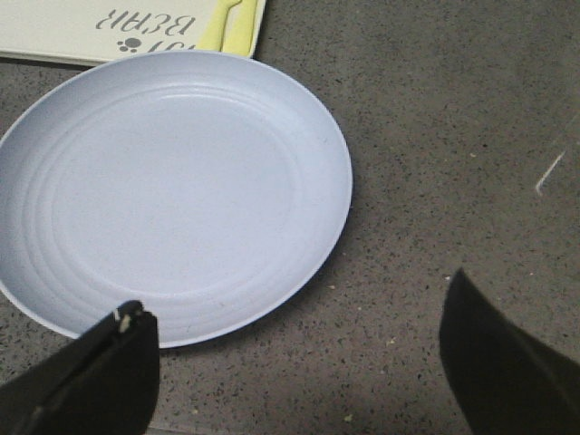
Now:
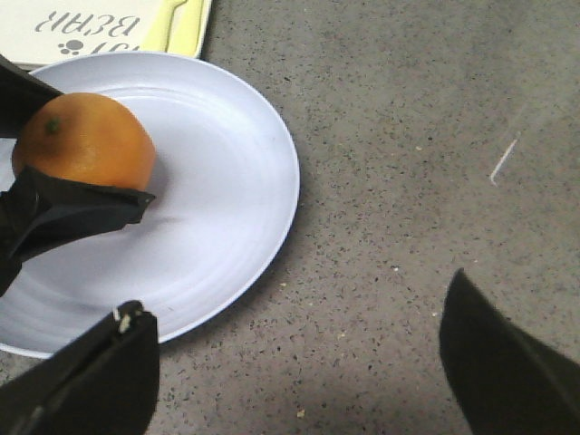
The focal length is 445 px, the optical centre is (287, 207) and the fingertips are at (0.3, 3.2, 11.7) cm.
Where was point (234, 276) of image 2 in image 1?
[284, 277]
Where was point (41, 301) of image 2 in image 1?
[99, 290]
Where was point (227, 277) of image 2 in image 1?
[277, 277]
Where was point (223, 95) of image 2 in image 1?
[275, 95]
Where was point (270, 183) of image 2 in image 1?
[321, 184]
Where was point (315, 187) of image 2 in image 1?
[365, 190]
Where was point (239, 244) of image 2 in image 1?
[289, 244]
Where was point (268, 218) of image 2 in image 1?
[319, 220]
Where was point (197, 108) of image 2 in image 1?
[249, 107]
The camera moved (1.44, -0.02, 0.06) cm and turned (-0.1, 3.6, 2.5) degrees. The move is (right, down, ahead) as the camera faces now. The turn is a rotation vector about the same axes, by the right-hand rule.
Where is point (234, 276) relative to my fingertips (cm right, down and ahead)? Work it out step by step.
Same point in image 1: (284, 277)
Lens distortion: small
Without the rotation = (284, 277) rotated by (0.1, -3.6, -2.5) degrees = (259, 277)
Disparity in x = 259 − 234 = 25 px
Pixels from centre = 259 − 287 = -28 px
Depth = (focal length × move right − pixels from centre × move ahead) / disparity = (445 × 1.44 − (-28) × 0.06) / 25 = (640.8 − (-1.68)) / 25 = 642.48 / 25 = 25.7 cm
Right of the camera = (x − centre x) × depth / focal length = (234 − 287) × 25.7 / 445 = -3.1 cm
Down from the camera = (y − centre y) × depth / focal length = (276 − 207) × 25.7 / 445 = 4.0 cm
From the fingertips = (right, down, depth) − fingertips = (-3.1, 4.0, 25.7) − (0.3, 3.2, 11.7) = (-3.4, 0.8, 14.0) cm
Is that point where the fingertips would close? no
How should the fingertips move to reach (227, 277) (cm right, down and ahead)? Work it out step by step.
Same point in image 1: (277, 277)
Lens distortion: small
Without the rotation = (277, 277) rotated by (0.1, -3.6, -2.5) degrees = (252, 277)
Disparity in x = 252 − 227 = 25 px
Pixels from centre = 252 − 287 = -35 px
Depth = (focal length × move right − pixels from centre × move ahead) / disparity = (445 × 1.44 − (-35) × 0.06) / 25 = (640.8 − (-2.1)) / 25 = 642.9 / 25 = 25.7 cm
Right of the camera = (x − centre x) × depth / focal length = (227 − 287) × 25.7 / 445 = -3.5 cm
Down from the camera = (y − centre y) × depth / focal length = (277 − 207) × 25.7 / 445 = 4.0 cm
From the fingertips = (right, down, depth) − fingertips = (-3.5, 4.0, 25.7) − (0.3, 3.2, 11.7) = (-3.8, 0.8, 14.0) cm
Is that point where the fingertips would close? no
